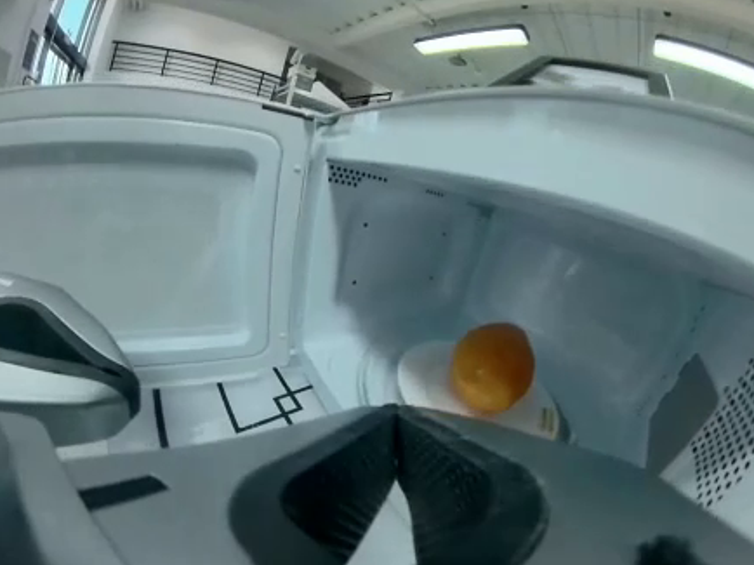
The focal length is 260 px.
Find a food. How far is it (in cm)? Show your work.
Position in the image: (492, 358)
Edge pixels: (450, 369), (534, 369)
Size in the image = 534 - 450 = 84 px
Real size ≈ 6.4 cm
Distance = focal length × real size / size in the image = 260 × 6.4 / 84 = 19.8 cm
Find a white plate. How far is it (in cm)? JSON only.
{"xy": [423, 369], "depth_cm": 22.9}
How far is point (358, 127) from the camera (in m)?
0.153
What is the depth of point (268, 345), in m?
0.229
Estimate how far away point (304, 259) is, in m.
0.216
